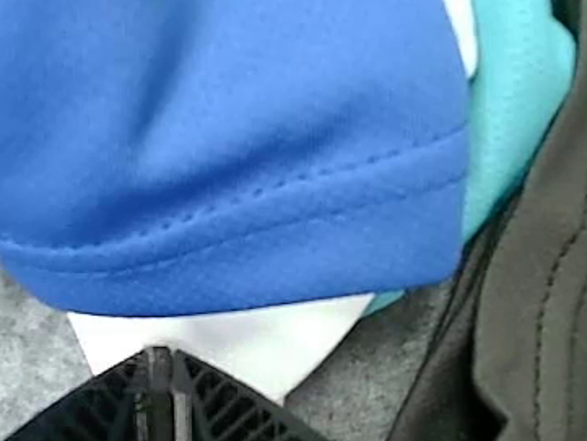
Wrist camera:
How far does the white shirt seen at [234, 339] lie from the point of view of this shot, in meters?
0.118m
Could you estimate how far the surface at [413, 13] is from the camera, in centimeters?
9.3cm
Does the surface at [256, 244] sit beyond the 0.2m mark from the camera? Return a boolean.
false
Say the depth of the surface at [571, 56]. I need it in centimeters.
11.0cm
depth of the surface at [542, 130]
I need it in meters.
0.110m
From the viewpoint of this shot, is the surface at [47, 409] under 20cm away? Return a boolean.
true
